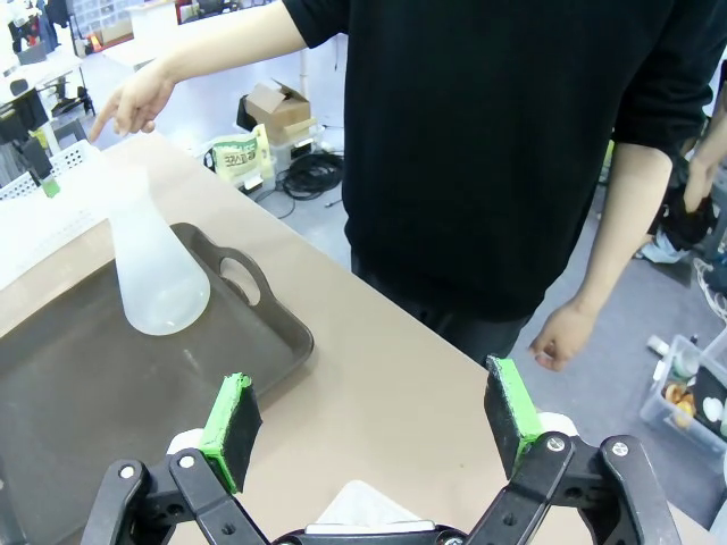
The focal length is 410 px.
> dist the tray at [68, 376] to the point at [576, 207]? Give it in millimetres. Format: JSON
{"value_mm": 588}
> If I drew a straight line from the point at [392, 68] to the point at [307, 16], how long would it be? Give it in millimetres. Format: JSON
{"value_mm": 152}
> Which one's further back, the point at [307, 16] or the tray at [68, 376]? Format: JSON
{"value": "point at [307, 16]"}
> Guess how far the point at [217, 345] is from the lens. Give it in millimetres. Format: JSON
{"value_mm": 407}
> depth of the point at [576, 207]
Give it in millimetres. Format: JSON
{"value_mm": 398}
